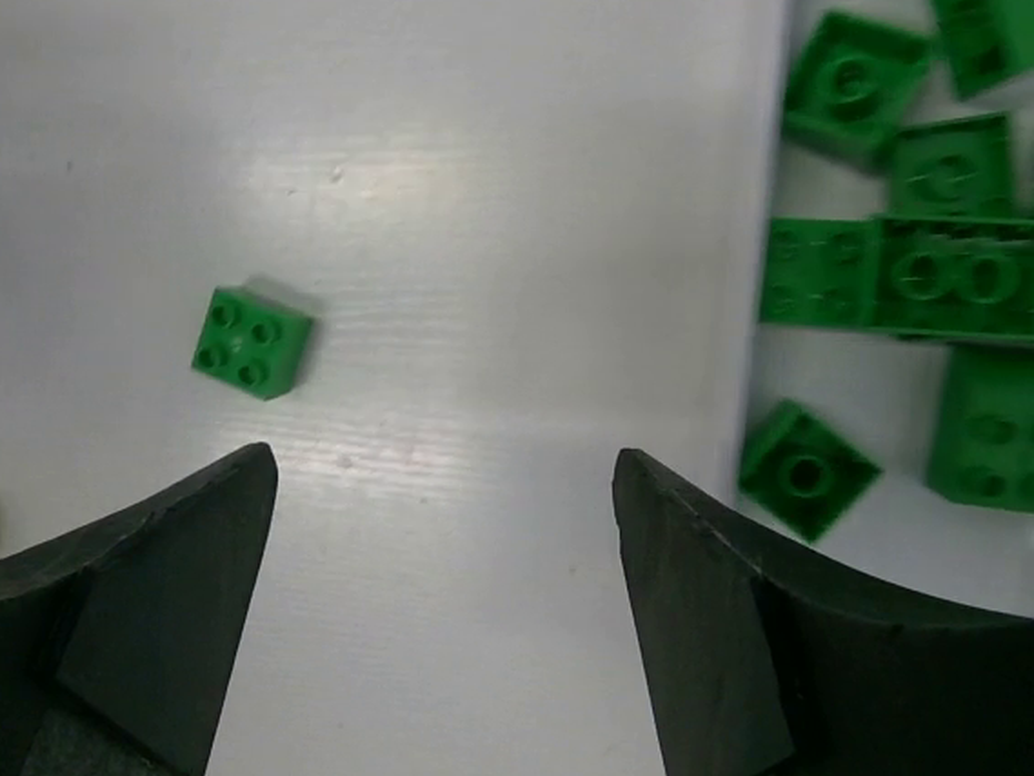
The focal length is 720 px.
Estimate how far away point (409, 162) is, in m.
0.25
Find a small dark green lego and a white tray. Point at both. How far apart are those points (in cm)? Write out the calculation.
Small dark green lego: pixel (802, 471), depth ≈ 21.8 cm
White tray: pixel (498, 151), depth ≈ 24.2 cm
Offset in the image plane ≈ 14.0 cm
Depth offset = 24.2 − 21.8 = 2.4 cm
Distance = √(offset in the image plane² + depth offset²) = √(14.0² + 2.4²) = 14.2 cm
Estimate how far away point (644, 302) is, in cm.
24.0
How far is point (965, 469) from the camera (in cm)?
20.9
